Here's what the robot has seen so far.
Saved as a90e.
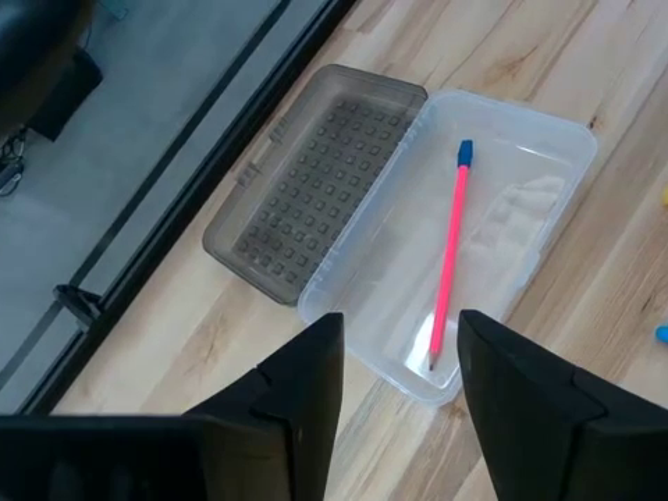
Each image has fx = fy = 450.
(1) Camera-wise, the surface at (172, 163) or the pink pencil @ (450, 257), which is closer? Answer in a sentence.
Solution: Comparing the surface at (172, 163) with the pink pencil @ (450, 257), the nearer to the camera is the pink pencil @ (450, 257).
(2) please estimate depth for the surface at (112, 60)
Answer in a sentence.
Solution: From where the picture was taken, the surface at (112, 60) is about 2717 millimetres away.
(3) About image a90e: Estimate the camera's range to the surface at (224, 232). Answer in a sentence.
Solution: From the lens, the surface at (224, 232) is about 435 millimetres away.
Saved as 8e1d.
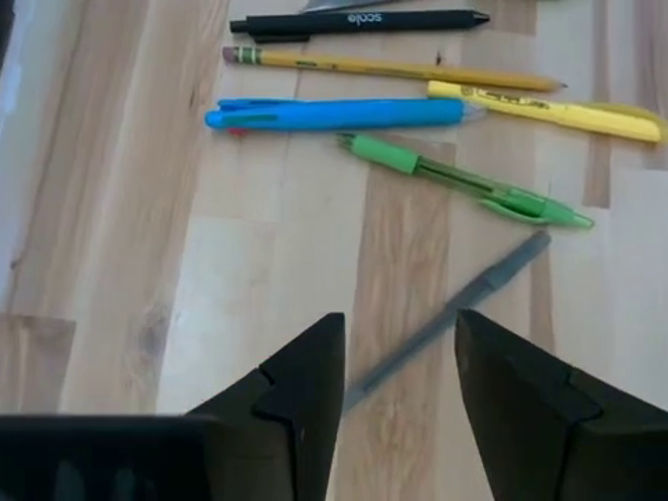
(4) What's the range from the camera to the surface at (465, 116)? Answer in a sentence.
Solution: Along the camera's viewing axis, the surface at (465, 116) is 242 millimetres out.
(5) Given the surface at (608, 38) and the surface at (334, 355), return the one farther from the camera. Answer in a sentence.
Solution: Seen from the camera, of the surface at (608, 38) and the surface at (334, 355) the further one is the surface at (608, 38).
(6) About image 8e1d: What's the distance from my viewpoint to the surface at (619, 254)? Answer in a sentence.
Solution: The photo places the surface at (619, 254) at a depth of 231 millimetres.
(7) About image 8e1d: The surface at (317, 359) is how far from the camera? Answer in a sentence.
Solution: The z-distance from the camera to the surface at (317, 359) is 78 millimetres.
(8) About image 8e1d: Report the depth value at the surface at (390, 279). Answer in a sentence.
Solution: The photo places the surface at (390, 279) at a depth of 228 millimetres.
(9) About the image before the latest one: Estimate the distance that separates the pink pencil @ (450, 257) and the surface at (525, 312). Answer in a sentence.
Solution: Between the pink pencil @ (450, 257) and the surface at (525, 312), the distance is 65 millimetres.
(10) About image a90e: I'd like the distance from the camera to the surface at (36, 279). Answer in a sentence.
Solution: The surface at (36, 279) lies at roughly 2222 millimetres from the camera.
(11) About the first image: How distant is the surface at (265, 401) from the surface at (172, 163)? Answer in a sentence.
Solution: The distance of the surface at (172, 163) from the surface at (265, 401) is about 2199 millimetres.
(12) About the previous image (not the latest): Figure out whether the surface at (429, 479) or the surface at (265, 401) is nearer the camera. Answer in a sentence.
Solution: Out of the surface at (265, 401) and the surface at (429, 479), closest to the camera is the surface at (265, 401).
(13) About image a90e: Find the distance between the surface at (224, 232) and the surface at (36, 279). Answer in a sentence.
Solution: The real-world distance between the surface at (224, 232) and the surface at (36, 279) is approximately 2221 millimetres.
